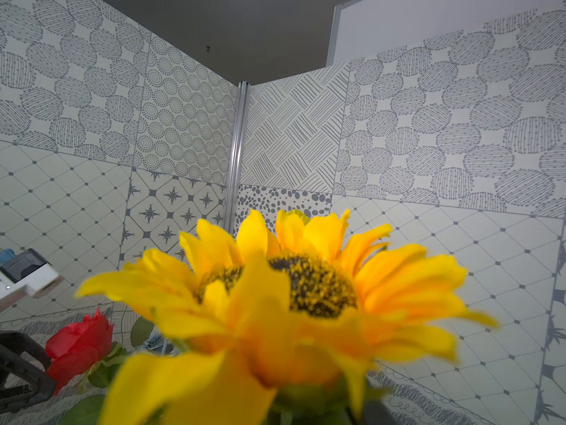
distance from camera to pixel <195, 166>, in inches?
30.0in
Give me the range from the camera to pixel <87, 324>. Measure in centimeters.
28.4cm
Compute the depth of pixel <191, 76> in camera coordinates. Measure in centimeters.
71.0cm
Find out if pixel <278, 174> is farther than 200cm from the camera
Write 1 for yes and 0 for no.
0
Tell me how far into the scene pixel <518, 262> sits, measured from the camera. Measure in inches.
15.8in
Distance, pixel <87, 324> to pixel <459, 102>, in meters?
0.693m
